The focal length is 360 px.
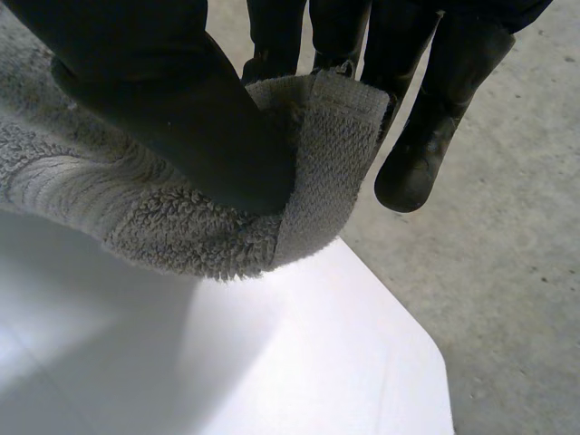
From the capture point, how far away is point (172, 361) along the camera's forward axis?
9.33 inches

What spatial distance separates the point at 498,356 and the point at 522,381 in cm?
5.6

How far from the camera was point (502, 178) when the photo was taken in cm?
57.4

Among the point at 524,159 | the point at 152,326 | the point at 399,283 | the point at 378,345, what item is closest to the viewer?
the point at 152,326

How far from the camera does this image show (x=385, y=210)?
0.647 metres

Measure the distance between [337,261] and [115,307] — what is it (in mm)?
393

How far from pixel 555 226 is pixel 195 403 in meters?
0.597

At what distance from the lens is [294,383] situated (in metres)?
0.303

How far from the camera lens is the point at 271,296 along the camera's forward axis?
36.9cm

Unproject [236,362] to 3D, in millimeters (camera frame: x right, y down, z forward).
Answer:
(-38, 113, 274)

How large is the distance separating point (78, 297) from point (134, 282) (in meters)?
0.044

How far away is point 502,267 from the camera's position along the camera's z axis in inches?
23.51

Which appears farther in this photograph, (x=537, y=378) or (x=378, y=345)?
(x=537, y=378)

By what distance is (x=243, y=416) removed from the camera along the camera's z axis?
0.244 meters

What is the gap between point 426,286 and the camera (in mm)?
645

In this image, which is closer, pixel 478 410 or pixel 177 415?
pixel 177 415

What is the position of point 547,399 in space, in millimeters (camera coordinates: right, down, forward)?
(449, 318, 609)

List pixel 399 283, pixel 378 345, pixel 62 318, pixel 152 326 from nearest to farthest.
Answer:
pixel 62 318, pixel 152 326, pixel 378 345, pixel 399 283

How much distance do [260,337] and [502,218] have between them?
47.7 centimetres

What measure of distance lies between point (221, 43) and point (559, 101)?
23.03 inches

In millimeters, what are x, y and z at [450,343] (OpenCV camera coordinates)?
(300, 236, 648)

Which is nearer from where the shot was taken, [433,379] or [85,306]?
[85,306]

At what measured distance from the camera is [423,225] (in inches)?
24.74
